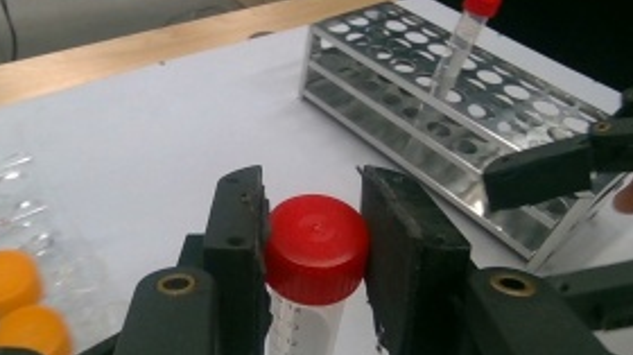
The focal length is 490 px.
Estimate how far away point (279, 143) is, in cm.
40.3
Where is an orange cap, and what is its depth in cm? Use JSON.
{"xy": [30, 328], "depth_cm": 13.7}
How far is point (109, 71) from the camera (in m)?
0.493
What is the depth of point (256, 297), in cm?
8.1
